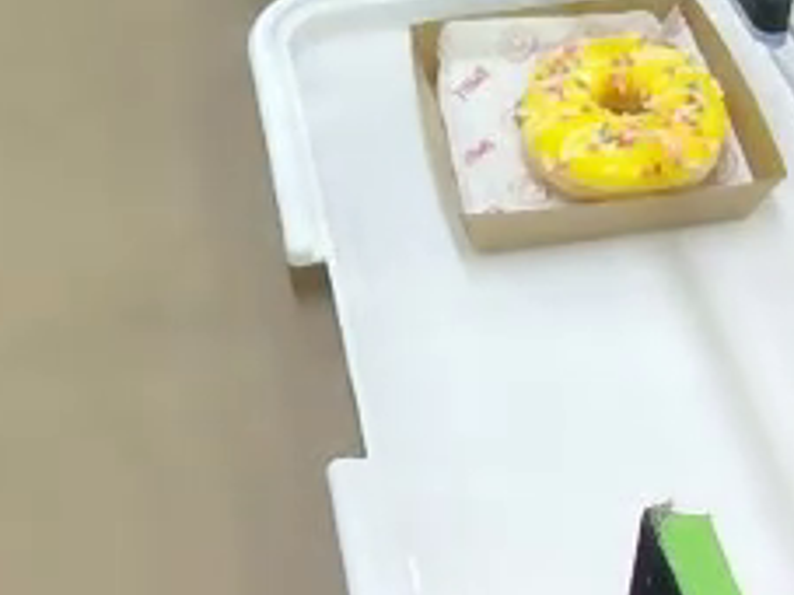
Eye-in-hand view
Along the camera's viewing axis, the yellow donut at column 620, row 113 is 0.541 m out.
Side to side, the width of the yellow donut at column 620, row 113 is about 0.092 m.
